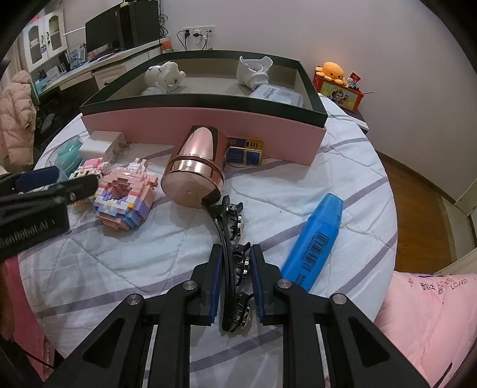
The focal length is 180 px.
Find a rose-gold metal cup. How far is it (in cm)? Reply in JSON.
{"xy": [195, 167], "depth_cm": 11.6}
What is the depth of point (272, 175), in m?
0.161
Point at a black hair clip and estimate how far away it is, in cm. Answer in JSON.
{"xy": [231, 238], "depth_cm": 12.3}
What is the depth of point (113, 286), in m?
0.101
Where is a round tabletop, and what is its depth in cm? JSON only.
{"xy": [298, 190], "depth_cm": 15.3}
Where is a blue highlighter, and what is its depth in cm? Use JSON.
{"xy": [316, 238], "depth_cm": 11.5}
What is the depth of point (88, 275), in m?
0.102
